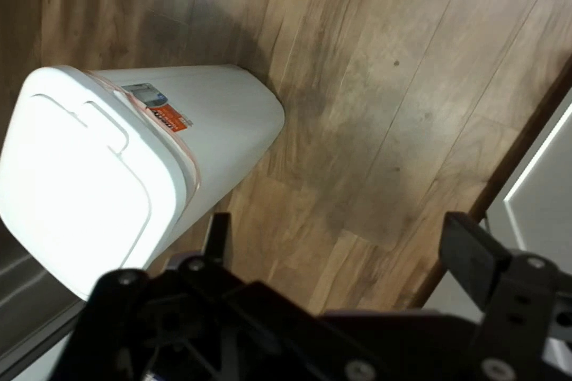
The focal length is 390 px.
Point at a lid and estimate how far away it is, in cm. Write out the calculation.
Location: (91, 189)
Opposite edges: (12, 116), (152, 252)
Size in pixels = √((152 - 12)² + (252 - 116)²) = 195 px
Actual size ≈ 31.0 cm
Depth = focal length × actual size / size in pixels = 390 × 31.0 / 195 = 62.0 cm
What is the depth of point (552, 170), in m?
0.705
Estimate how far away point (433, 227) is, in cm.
101.6
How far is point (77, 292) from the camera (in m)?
0.735
